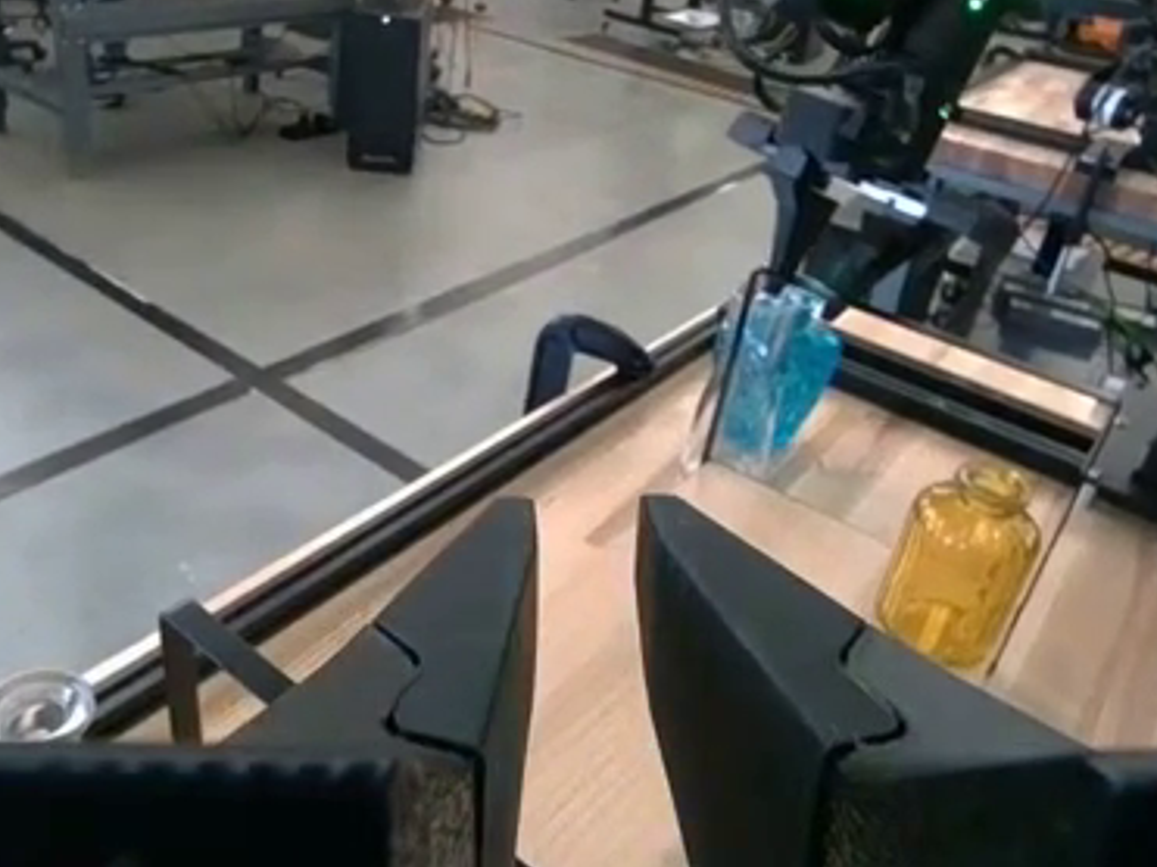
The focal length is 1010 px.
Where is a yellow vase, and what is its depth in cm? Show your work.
Position in the image: (968, 553)
Edges: (903, 538), (1023, 583)
Apparent span = √((1023 − 903)² + (583 − 538)²) = 128 px
Real span ≈ 6.1 cm
Depth = focal length × real span / apparent span = 1010 × 6.1 / 128 = 48.1 cm
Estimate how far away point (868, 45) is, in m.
0.586
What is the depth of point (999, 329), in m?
2.672
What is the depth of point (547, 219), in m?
3.631
